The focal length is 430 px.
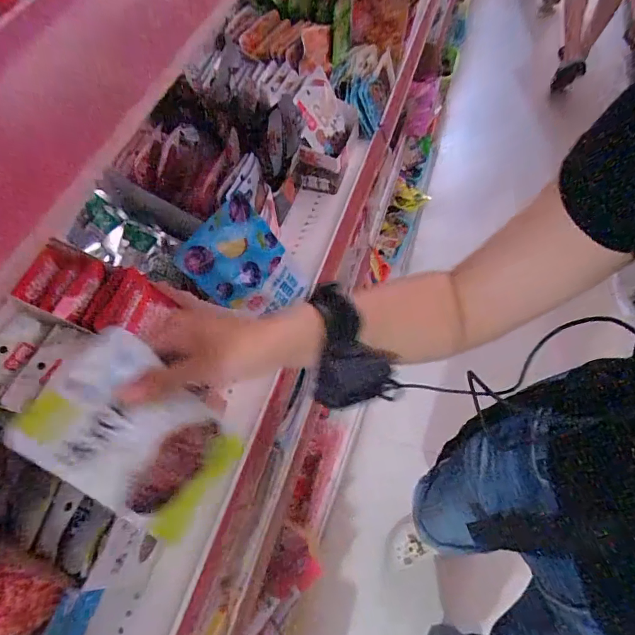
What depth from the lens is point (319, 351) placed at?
329mm

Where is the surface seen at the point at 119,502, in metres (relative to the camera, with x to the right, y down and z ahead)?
(-0.129, 0.120, 0.281)

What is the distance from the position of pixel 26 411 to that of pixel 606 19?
228.0 cm

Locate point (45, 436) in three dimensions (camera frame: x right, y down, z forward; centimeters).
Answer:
(-15.9, 6.9, 25.0)

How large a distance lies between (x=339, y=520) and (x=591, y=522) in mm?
868

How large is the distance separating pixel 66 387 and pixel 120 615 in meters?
0.302

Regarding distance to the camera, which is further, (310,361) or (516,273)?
(516,273)

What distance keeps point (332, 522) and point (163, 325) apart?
102.1 centimetres

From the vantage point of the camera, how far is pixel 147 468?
0.288 meters

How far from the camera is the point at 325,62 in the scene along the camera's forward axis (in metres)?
0.683

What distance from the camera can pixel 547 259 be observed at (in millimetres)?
341

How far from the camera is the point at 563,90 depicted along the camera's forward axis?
1.773 m

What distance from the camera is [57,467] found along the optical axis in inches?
10.05

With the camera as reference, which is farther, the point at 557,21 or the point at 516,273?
the point at 557,21

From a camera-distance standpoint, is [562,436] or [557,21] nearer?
[562,436]

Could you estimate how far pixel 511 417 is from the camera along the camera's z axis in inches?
17.63

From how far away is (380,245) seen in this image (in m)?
1.347

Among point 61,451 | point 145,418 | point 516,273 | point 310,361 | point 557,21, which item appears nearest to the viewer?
point 61,451

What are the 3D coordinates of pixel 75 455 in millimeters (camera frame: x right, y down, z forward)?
(-147, 83, 260)

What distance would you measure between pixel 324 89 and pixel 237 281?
1.092ft

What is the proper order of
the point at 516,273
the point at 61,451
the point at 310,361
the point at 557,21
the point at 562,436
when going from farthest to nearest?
the point at 557,21
the point at 562,436
the point at 516,273
the point at 310,361
the point at 61,451

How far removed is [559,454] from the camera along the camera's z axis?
407 mm

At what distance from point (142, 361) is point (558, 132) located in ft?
7.233
